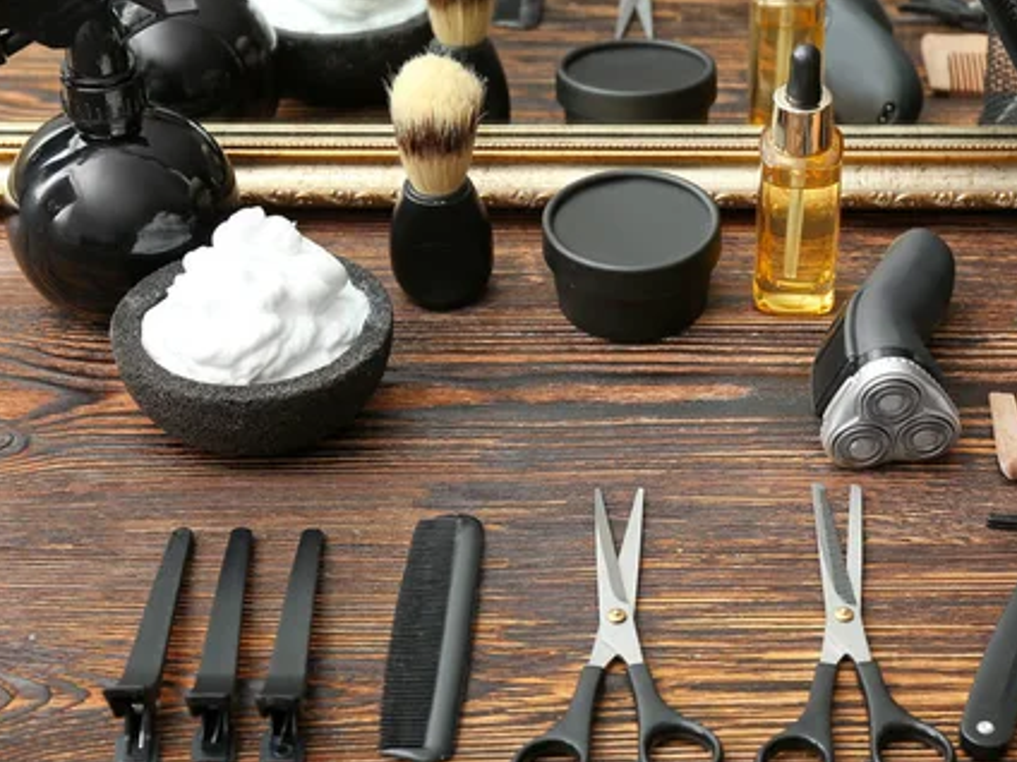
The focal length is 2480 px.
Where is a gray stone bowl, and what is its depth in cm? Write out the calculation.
Pixel: (257, 401)
Edge pixels: (123, 382), (377, 382)
Size in the image = 377 - 123 = 254 px
Actual size ≈ 11.4 cm
Depth = focal length · actual size / size in the image = 2480 · 11.4 / 254 = 111.3 cm
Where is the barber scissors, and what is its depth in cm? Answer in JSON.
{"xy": [591, 686], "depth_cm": 102.1}
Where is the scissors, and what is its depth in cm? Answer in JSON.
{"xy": [826, 684], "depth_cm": 102.3}
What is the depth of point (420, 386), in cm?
119.6
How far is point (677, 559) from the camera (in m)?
1.093
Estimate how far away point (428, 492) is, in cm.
112.9
